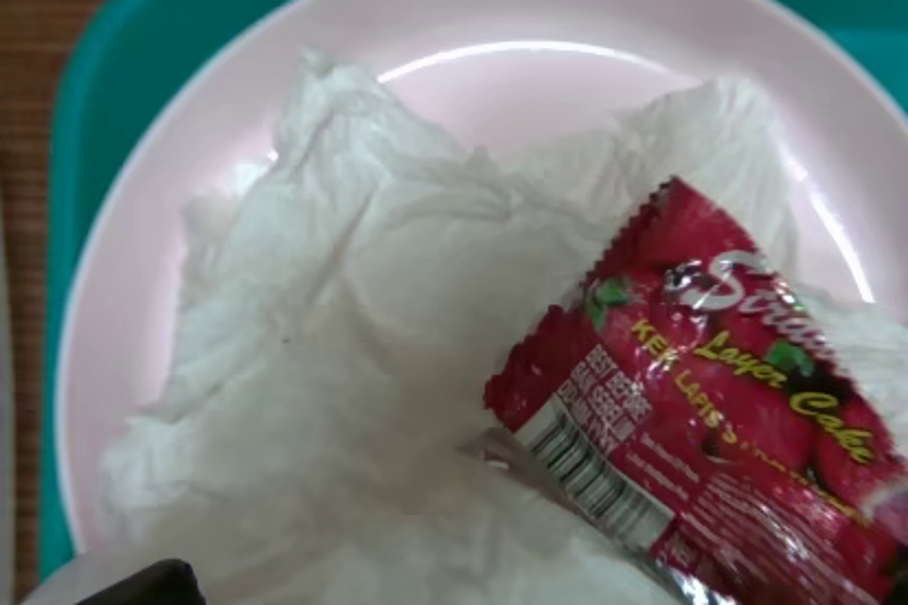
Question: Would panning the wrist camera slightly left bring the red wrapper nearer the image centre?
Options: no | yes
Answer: no

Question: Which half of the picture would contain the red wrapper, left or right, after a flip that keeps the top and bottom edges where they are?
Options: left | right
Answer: left

